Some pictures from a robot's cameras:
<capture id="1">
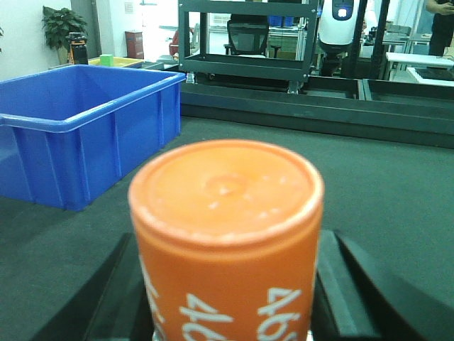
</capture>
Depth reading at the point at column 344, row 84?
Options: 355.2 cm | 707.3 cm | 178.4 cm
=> 178.4 cm
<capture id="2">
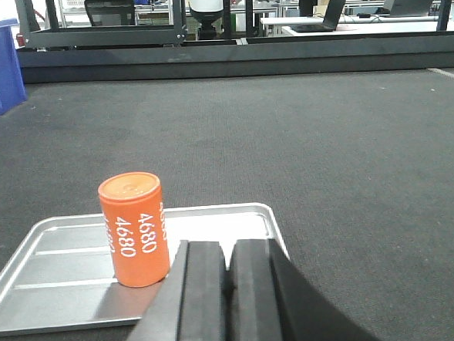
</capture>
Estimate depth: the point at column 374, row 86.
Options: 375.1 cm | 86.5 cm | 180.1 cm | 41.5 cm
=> 86.5 cm
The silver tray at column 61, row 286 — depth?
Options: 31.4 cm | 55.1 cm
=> 31.4 cm
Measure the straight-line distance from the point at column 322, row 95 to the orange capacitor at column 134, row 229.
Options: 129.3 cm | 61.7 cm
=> 61.7 cm
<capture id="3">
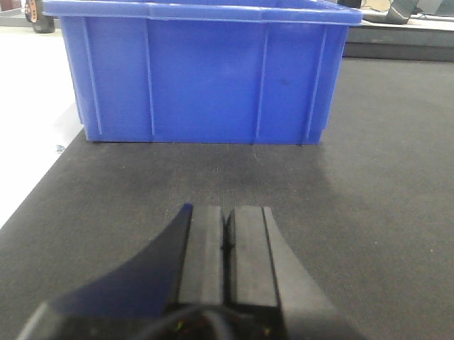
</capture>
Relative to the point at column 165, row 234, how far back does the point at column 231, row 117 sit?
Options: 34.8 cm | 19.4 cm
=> 34.8 cm
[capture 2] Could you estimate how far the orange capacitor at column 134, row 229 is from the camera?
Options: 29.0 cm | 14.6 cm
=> 29.0 cm
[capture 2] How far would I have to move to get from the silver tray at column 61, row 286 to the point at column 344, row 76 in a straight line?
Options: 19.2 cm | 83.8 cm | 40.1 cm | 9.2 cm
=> 83.8 cm
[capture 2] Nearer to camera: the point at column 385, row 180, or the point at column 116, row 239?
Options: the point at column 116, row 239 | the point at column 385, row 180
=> the point at column 116, row 239
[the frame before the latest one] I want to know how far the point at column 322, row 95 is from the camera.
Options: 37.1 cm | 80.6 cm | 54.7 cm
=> 80.6 cm
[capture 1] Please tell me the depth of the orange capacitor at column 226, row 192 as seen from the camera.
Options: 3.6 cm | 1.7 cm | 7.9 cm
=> 7.9 cm
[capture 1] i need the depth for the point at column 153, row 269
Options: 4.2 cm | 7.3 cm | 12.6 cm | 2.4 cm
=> 7.3 cm
